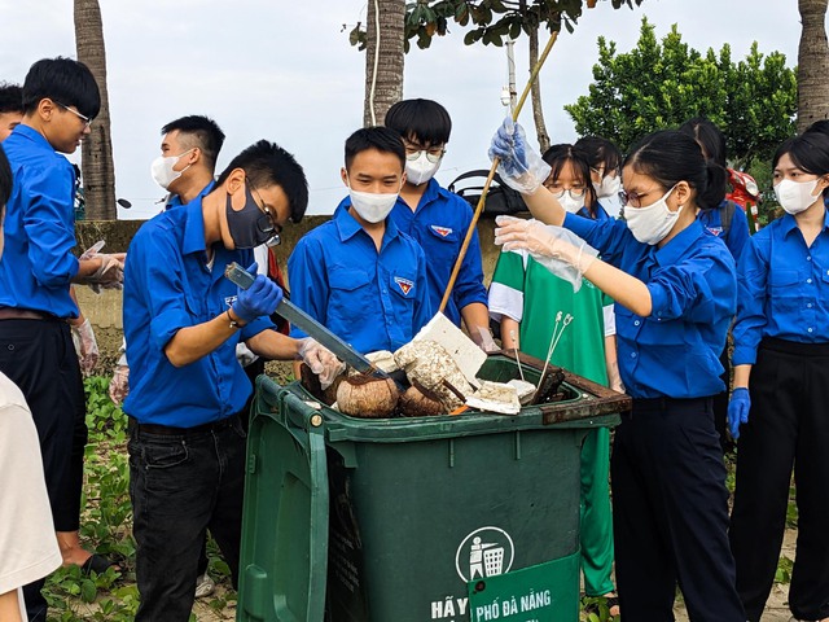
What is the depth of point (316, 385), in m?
2.602
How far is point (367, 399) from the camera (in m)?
2.270
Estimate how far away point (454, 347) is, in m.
2.558
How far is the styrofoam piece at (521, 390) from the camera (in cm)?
248.6
